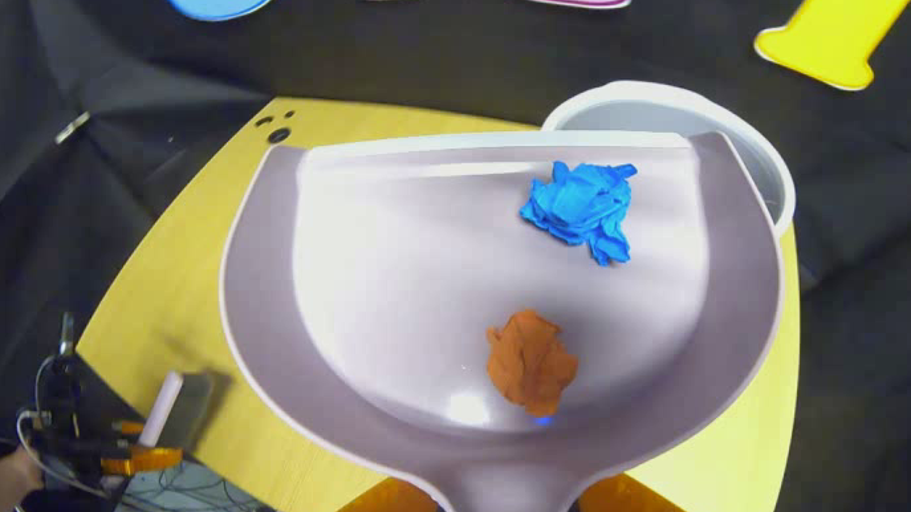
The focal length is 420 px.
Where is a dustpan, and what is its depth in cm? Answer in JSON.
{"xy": [504, 312], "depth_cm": 15.5}
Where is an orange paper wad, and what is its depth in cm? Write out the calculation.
Pixel: (529, 361)
Edges: (486, 335), (569, 384)
Span in pixels = √((569 − 486)² + (384 − 335)²) = 96 px
Actual span ≈ 3.6 cm
Depth = focal length × actual span ÷ span in pixels = 420 × 3.6 ÷ 96 = 15.8 cm
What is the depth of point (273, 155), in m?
0.152
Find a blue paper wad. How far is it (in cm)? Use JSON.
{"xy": [584, 208], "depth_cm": 16.0}
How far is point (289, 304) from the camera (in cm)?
14.8
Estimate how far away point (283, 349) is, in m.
0.129
